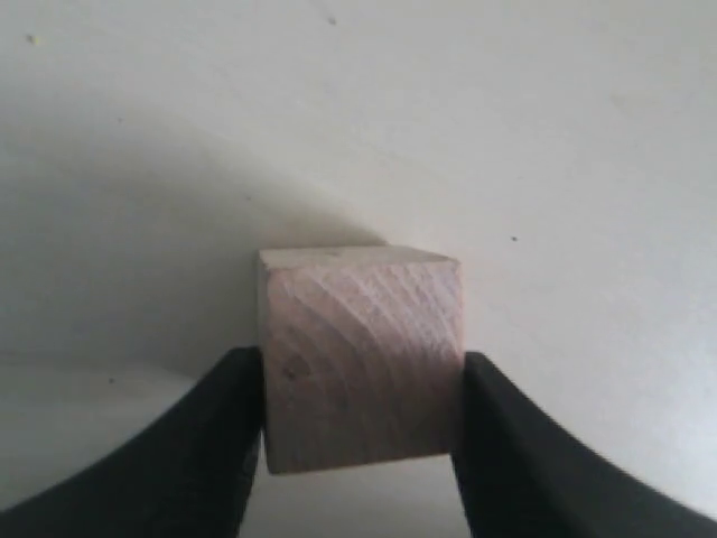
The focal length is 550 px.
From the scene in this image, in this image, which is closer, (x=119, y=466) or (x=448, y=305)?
(x=119, y=466)

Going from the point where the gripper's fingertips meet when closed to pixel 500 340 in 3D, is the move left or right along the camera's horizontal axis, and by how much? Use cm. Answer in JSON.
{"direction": "right", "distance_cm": 3.9}

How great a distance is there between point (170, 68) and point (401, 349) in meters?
0.09

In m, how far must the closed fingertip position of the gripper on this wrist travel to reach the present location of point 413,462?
0.04

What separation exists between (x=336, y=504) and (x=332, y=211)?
0.08m

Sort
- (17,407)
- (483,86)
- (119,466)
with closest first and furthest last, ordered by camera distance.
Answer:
(119,466)
(17,407)
(483,86)

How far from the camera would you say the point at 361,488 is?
149 mm

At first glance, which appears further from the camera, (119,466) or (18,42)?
(18,42)

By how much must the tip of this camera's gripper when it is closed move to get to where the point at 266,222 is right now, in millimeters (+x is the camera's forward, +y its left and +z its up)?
(20, 25, 37)

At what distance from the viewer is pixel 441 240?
0.15m

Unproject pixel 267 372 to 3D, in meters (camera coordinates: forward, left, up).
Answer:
(0.099, 0.016, -0.023)

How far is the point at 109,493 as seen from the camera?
0.217 ft

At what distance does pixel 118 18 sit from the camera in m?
0.13

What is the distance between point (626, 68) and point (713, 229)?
0.187ft

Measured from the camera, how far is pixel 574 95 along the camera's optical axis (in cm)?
15.9

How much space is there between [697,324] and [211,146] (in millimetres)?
154

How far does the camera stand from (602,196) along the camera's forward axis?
0.16 metres

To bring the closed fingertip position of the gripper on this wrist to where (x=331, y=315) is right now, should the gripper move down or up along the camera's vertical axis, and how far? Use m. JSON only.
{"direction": "up", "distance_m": 0.019}

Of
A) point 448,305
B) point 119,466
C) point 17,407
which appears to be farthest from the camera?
point 17,407

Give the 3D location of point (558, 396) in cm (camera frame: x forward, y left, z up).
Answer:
(16.2, -5.9, -4.4)

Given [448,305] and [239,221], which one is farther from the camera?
[239,221]

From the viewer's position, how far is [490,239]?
15.5cm

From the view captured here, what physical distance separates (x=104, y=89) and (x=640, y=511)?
0.429ft

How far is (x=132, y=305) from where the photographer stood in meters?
0.13

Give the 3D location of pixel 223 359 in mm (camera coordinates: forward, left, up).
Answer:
(108, 26, -23)

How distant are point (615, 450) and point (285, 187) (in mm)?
126

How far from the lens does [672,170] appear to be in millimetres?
168
